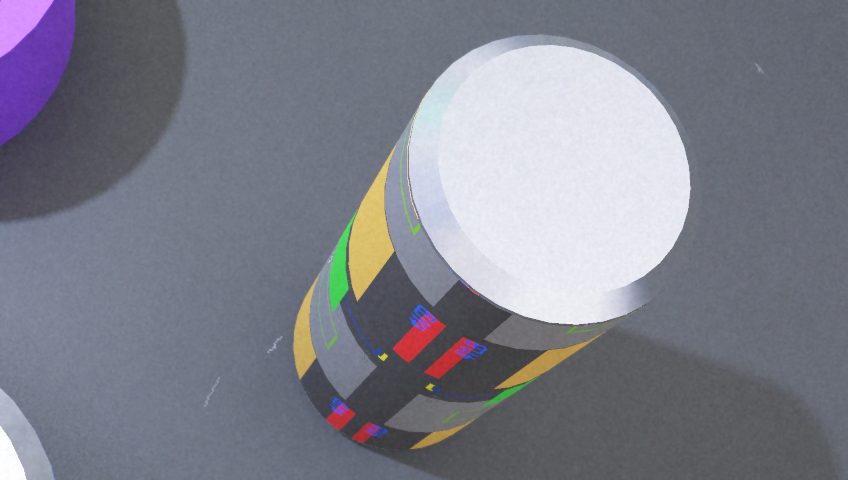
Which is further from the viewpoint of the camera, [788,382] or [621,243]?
[788,382]

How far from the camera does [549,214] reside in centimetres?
22.1

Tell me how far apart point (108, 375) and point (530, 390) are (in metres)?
0.11

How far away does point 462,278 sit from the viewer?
21.8 centimetres

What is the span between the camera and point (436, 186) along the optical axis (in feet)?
0.71

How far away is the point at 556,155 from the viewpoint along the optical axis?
224 millimetres

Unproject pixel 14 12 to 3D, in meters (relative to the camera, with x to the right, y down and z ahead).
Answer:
(-0.092, -0.051, 0.300)

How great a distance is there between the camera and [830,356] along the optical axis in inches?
14.92

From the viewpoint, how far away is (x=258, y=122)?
1.176 ft

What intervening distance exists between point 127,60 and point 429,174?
0.16 metres

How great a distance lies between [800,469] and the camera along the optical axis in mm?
366

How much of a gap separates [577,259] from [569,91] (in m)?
0.03

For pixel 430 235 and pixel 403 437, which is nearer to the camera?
pixel 430 235

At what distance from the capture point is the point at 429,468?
0.34m

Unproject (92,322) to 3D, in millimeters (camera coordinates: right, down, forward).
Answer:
(-82, 21, 331)

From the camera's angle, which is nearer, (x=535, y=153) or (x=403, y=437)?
(x=535, y=153)

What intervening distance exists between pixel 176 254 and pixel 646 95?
15.2 cm
